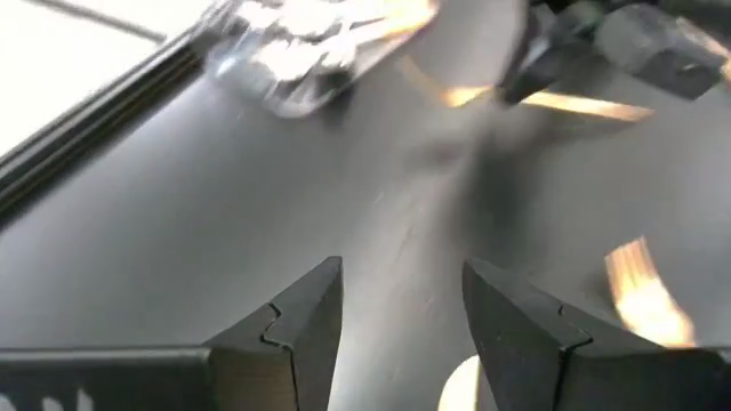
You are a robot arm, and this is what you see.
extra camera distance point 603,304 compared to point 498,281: 137 millimeters
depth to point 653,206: 263 millimeters
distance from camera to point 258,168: 289 millimeters
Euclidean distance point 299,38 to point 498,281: 336 millimeters
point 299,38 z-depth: 353 millimeters
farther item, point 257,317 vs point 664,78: point 664,78
